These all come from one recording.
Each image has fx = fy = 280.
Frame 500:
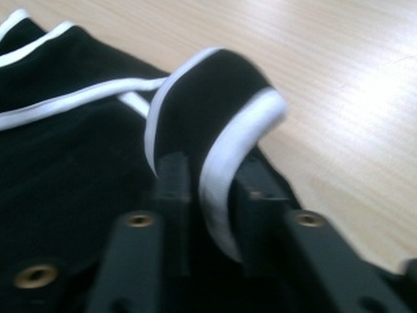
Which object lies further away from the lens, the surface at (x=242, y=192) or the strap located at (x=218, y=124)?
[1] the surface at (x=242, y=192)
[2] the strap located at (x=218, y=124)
2

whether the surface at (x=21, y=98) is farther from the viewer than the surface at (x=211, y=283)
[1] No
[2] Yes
2

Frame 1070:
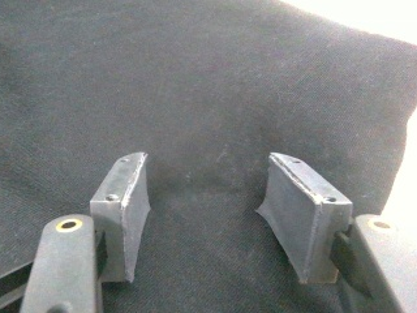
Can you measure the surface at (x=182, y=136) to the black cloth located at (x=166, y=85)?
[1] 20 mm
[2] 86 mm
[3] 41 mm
3

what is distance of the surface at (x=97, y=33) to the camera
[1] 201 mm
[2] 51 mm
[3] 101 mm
1

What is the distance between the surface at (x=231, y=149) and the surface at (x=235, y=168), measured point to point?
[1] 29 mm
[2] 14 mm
2

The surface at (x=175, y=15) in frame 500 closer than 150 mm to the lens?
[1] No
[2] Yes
1

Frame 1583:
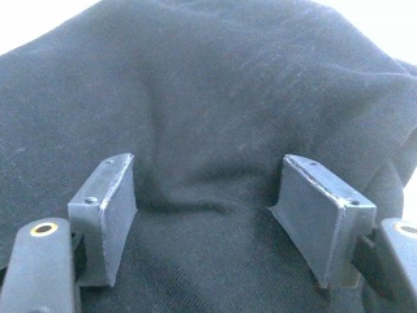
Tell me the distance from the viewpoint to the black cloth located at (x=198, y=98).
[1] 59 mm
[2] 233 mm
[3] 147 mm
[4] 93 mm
3

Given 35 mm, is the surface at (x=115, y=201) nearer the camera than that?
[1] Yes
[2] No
2

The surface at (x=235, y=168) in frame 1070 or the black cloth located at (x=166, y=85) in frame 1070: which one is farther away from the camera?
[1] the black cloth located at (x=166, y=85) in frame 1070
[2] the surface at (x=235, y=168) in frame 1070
1

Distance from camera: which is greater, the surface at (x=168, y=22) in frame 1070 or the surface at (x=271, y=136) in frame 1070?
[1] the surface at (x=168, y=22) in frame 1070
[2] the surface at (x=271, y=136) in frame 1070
1

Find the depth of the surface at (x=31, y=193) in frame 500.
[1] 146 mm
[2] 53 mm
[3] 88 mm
1

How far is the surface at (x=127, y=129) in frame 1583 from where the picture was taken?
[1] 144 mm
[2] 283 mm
1

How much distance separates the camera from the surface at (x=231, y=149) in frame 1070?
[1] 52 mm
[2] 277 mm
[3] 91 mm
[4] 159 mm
4

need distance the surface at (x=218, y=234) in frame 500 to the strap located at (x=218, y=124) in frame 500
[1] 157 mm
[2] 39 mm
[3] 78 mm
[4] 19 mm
2

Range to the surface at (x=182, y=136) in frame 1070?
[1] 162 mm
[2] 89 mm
1

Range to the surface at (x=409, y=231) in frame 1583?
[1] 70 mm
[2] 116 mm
1

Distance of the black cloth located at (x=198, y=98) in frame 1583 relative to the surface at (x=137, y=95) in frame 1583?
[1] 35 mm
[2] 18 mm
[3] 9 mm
1

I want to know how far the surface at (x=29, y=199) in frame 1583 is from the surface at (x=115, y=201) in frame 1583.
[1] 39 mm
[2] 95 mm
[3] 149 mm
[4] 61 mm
4

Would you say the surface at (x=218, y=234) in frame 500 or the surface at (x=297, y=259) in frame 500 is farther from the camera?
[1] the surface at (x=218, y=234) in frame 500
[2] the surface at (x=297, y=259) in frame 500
1

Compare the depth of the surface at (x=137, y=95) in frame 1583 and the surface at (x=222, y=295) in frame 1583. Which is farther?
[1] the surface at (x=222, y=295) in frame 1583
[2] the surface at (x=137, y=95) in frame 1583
2

